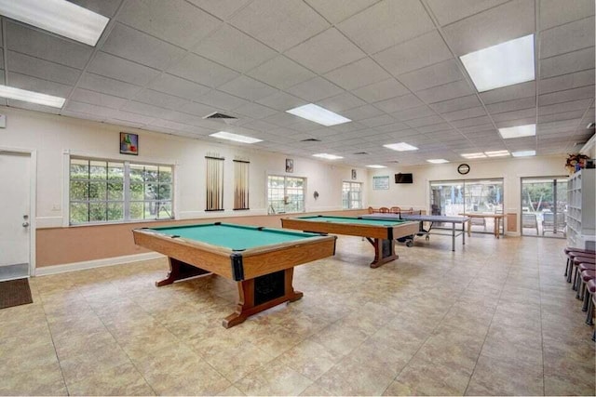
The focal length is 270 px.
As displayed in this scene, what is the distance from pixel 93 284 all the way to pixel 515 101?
256 inches

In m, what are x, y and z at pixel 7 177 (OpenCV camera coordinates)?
(-4.50, -0.33, 4.25)

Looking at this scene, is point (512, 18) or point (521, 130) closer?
point (512, 18)

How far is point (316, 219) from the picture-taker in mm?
6195

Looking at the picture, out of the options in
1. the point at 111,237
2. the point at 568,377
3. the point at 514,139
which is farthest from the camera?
the point at 514,139

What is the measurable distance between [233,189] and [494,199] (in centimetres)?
883

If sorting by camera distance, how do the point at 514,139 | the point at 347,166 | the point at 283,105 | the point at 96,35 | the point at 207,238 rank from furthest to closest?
the point at 347,166
the point at 514,139
the point at 283,105
the point at 207,238
the point at 96,35

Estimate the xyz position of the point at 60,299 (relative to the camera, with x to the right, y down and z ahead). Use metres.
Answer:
(-2.89, 1.24, 3.35)

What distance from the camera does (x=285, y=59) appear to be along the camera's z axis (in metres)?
2.73

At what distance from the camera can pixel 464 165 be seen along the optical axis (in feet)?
32.0

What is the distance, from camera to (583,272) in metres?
2.79

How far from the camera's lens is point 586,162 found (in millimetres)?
4629

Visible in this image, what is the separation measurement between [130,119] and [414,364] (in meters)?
5.30

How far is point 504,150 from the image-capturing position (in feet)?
24.4

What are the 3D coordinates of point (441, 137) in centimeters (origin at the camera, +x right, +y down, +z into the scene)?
(314, -134, 598)

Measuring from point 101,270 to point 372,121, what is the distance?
211 inches

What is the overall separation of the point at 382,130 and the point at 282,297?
3.87m

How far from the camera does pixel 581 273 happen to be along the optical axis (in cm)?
289

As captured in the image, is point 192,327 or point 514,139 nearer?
point 192,327

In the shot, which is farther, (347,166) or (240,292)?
(347,166)

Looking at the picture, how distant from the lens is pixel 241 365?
2.03 meters

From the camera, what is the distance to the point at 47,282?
4.05 meters

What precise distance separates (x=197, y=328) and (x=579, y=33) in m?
4.16
